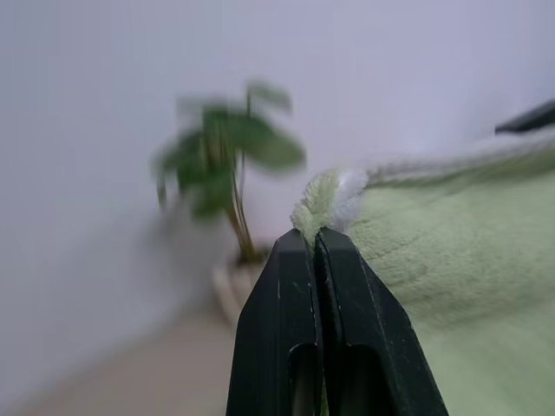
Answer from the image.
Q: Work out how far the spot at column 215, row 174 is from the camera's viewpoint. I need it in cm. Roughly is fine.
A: About 35 cm from the camera.
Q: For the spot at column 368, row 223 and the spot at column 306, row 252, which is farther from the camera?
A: The spot at column 368, row 223, by depth.
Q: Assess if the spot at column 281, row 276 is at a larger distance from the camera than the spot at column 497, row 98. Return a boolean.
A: False
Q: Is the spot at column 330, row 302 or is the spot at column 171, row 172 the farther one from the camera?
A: The spot at column 171, row 172 is more distant.
